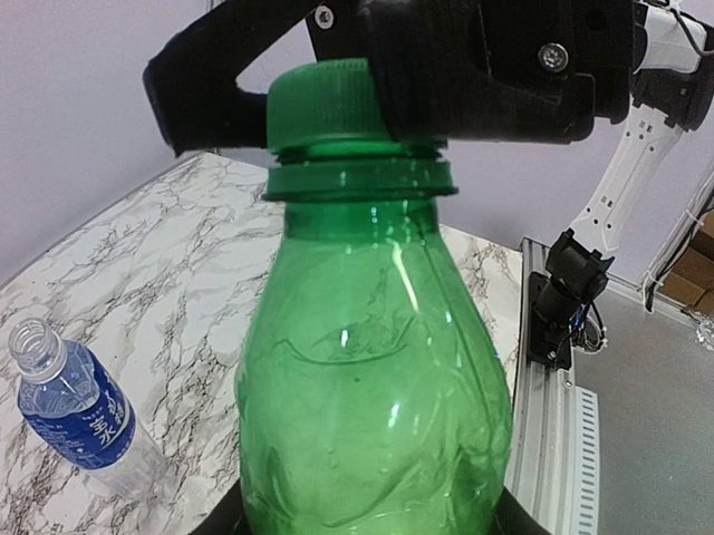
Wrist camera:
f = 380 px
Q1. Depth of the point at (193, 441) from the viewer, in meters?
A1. 0.312 m.

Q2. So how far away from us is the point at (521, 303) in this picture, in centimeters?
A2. 54.3 cm.

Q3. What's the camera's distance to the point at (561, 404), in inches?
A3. 16.3 in.

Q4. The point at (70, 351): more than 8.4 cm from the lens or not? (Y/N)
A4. Y.

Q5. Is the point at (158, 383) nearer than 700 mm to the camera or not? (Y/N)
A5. Y.

